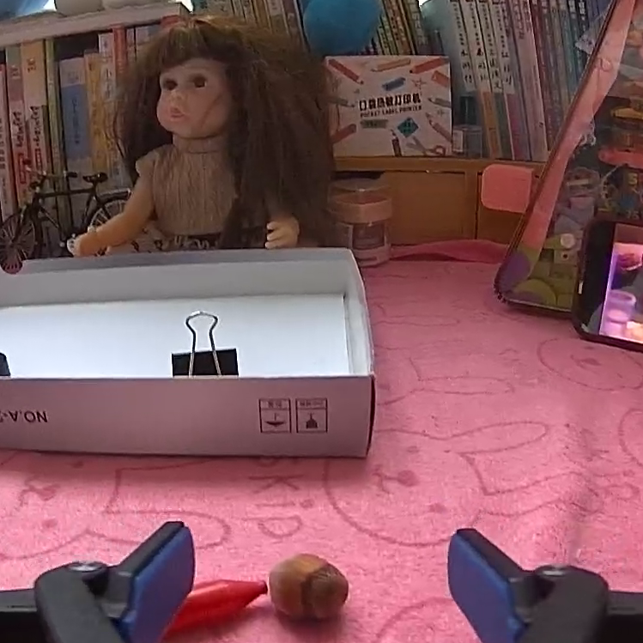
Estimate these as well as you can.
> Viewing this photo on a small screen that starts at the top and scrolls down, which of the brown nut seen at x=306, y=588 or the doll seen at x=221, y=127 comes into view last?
the brown nut
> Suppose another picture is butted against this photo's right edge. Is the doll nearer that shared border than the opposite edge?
no
